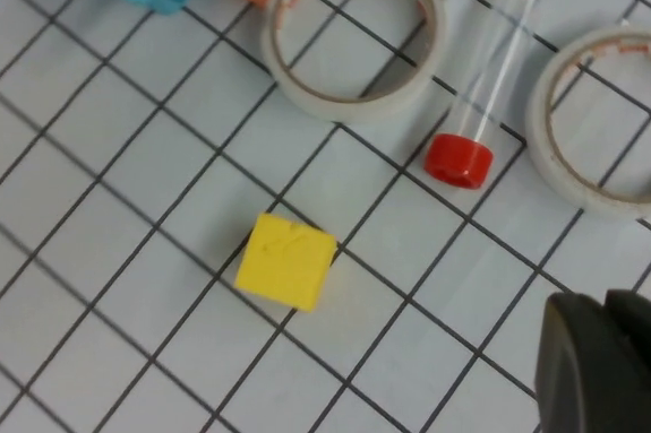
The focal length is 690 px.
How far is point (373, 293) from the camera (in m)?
0.320
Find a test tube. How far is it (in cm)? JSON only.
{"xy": [459, 161], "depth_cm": 30.4}
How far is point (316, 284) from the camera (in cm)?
29.1
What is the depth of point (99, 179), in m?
0.345
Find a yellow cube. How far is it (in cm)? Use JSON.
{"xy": [288, 257], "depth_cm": 29.4}
